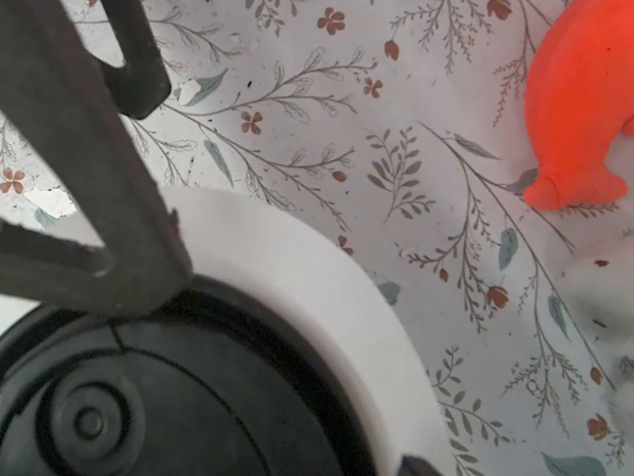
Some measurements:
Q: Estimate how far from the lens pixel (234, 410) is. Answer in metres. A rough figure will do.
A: I'd estimate 0.09 metres.
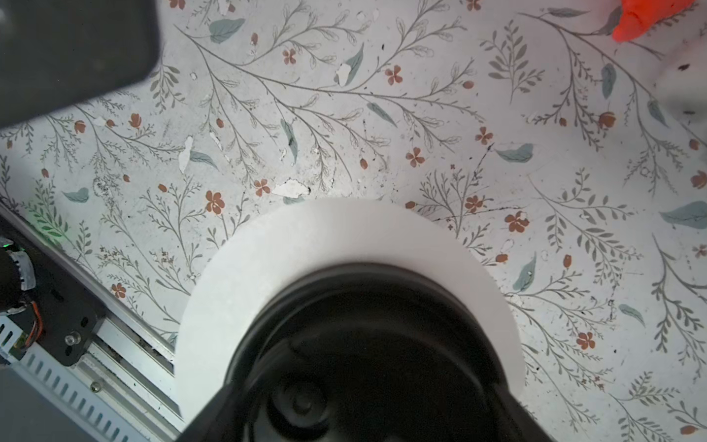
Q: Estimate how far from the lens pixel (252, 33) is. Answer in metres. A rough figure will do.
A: I'd estimate 0.28 metres.
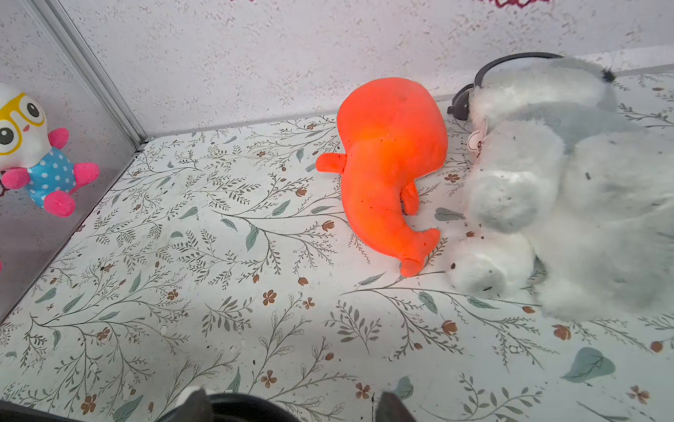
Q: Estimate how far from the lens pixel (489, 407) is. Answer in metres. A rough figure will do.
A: I'd estimate 0.25 metres.
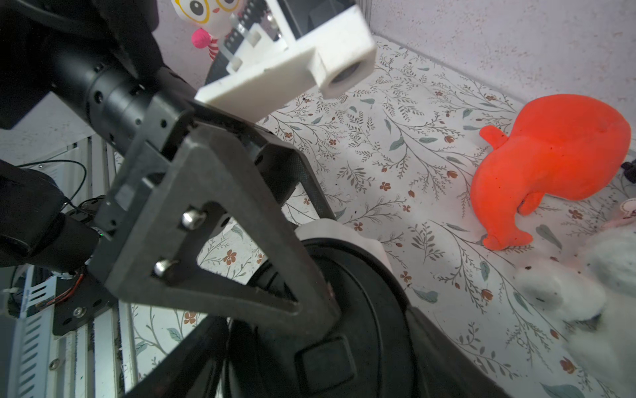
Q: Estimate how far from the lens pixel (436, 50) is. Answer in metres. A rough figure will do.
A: I'd estimate 0.55 metres.
